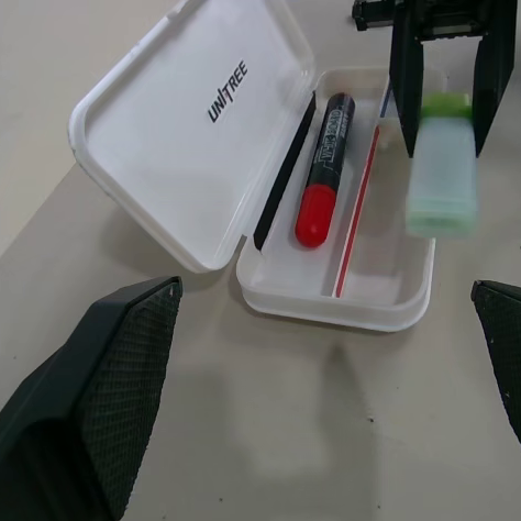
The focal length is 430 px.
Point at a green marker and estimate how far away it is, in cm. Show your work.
Position in the image: (443, 166)
Edges: (412, 164), (476, 164)
Apparent size = 476 - 412 = 64 px
Actual size ~ 2.4 cm
Distance from the camera = focal length * actual size / apparent size = 430 * 2.4 / 64 = 16.1 cm
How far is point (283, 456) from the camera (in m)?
0.159
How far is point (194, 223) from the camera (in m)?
0.174
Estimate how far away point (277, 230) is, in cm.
23.2
